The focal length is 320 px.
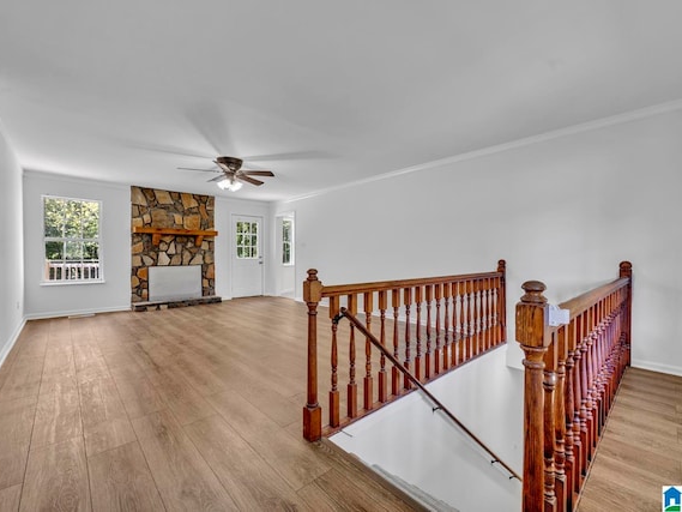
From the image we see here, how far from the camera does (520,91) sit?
101 inches

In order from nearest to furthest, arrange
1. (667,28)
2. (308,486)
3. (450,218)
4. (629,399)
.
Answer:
1. (308,486)
2. (667,28)
3. (629,399)
4. (450,218)

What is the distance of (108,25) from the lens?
6.16 feet

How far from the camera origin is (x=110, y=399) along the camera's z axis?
2.43 meters

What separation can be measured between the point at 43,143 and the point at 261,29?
3.62 m

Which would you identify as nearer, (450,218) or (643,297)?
(643,297)

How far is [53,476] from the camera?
1.61m

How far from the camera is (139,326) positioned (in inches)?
188

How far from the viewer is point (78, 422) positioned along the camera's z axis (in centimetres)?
212

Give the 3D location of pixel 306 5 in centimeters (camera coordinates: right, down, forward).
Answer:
(-18, -132, 171)

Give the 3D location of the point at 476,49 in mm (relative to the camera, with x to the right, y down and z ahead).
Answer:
(866, -1316, 2041)

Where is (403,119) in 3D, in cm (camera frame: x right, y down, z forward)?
(61, -132, 310)

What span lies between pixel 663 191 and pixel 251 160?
441 cm

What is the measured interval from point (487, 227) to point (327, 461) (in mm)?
3278

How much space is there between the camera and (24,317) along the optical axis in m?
5.06

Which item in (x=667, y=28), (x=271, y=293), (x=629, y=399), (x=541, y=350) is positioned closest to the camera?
(x=541, y=350)

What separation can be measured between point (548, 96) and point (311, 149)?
248 cm

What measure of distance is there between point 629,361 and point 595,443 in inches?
70.0

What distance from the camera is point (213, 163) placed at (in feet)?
14.8

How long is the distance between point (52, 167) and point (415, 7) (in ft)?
18.6

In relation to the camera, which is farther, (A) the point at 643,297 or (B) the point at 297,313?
(B) the point at 297,313

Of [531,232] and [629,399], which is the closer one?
[629,399]

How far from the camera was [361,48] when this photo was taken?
6.72 ft
